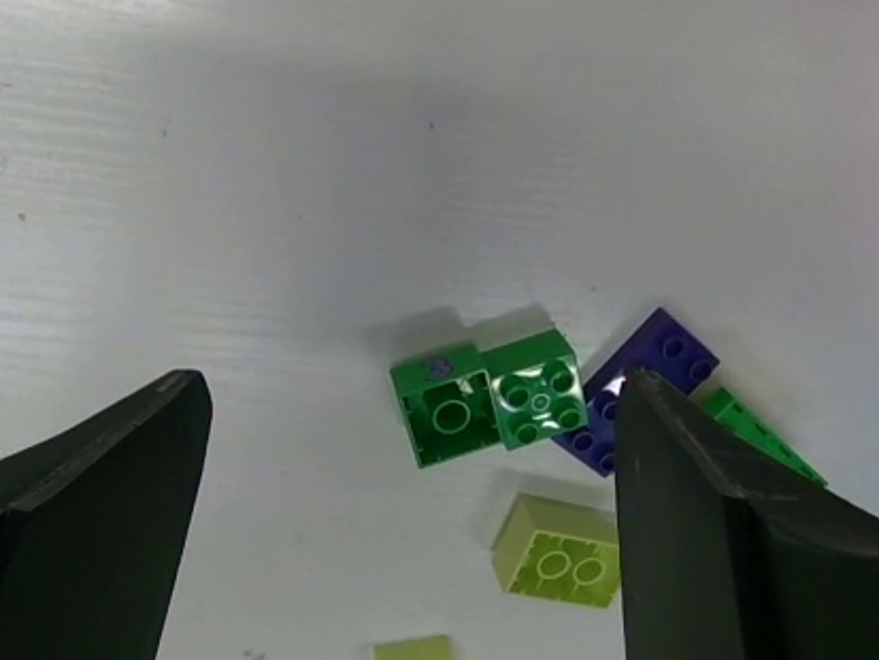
Input: Report the distance the loose legos at (490, 397) lies ahead of the fingertips along the gripper's heading.
Output: 7.4 cm
Input: Which way should I jog the tool to line it up with the loose legos at (490, 397), left or right?
Output: Right
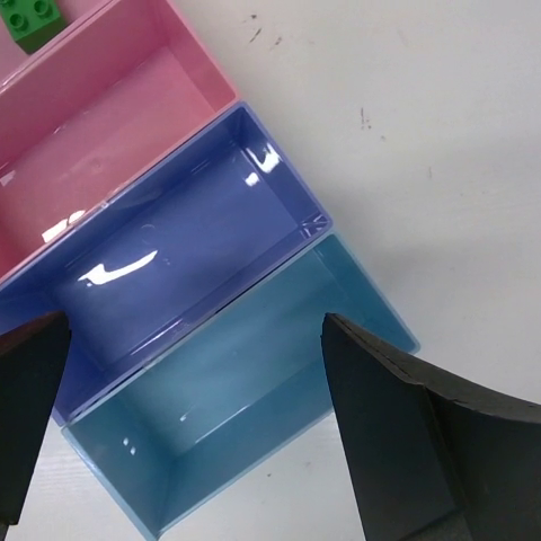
Input: Report the distance the periwinkle at (167, 254) lies ahead of the fingertips along the gripper's heading.
Output: 10.6 cm
Input: Which way should I jog the tool to line it up with the periwinkle at (167, 254), left or right?
Output: Left
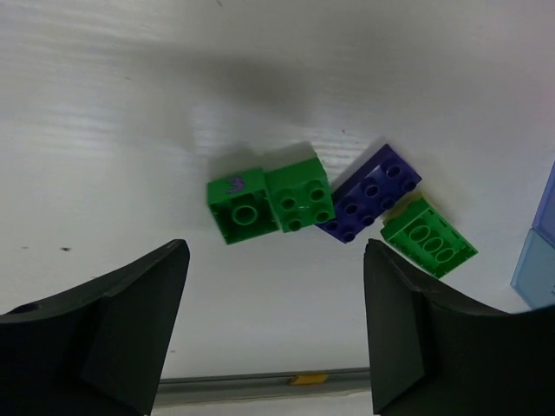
Input: Report the distance the purple lego at (368, 192) lies ahead of the fingertips along the gripper's heading.
Output: 5.3 cm
Input: Which way should I jog the tool to line it up with the metal rail at (260, 386), left or right?
Output: Left
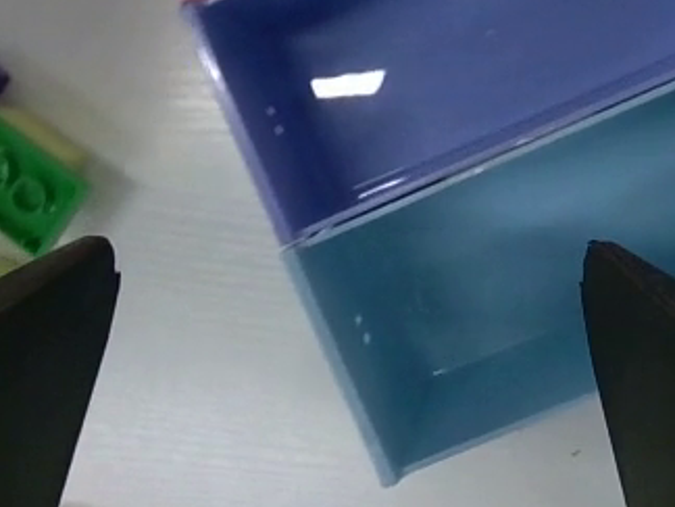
Input: Report the distance the light blue box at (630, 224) lies ahead of the fingertips along the gripper's heading.
Output: 8.9 cm
Input: Which way should I jog the tool to line it up with the light blue box, left or right?
Output: Right
